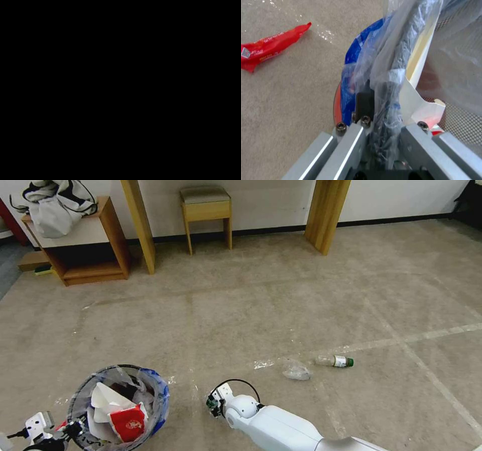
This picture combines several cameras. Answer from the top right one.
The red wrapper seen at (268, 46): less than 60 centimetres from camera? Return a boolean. True
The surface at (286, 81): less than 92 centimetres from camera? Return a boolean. True
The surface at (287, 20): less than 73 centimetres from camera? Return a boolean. True
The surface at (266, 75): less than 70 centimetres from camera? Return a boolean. True
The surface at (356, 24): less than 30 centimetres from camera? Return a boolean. False
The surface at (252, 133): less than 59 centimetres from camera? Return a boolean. True
